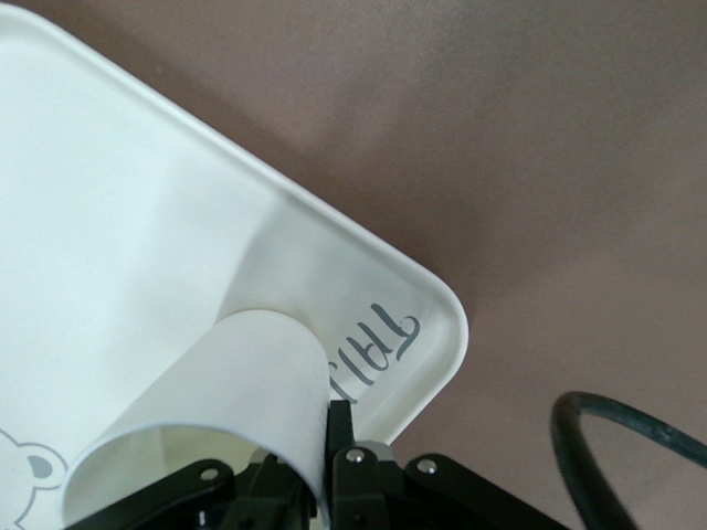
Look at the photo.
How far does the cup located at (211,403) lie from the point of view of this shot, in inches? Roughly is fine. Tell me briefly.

Looking through the camera, the cup located at (211,403) is about 5 in away.

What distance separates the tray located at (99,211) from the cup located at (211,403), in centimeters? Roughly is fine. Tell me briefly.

The distance from the tray located at (99,211) to the cup located at (211,403) is 10 cm.

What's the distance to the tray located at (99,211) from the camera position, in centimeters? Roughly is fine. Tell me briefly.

Measured from the camera, the tray located at (99,211) is 17 cm away.

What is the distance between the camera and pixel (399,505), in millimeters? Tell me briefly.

Pixel (399,505) appears at a camera distance of 106 mm.

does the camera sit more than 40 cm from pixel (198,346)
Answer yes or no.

no

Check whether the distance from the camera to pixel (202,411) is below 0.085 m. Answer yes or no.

no

